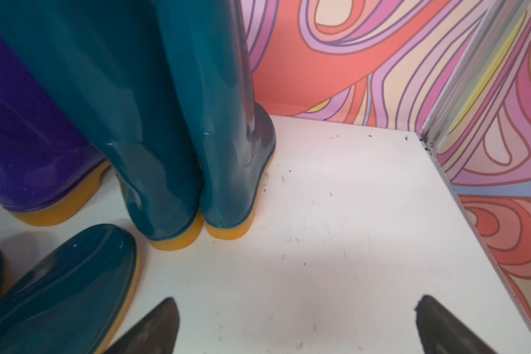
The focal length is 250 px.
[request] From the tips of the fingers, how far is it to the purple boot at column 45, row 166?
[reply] 0.294 m
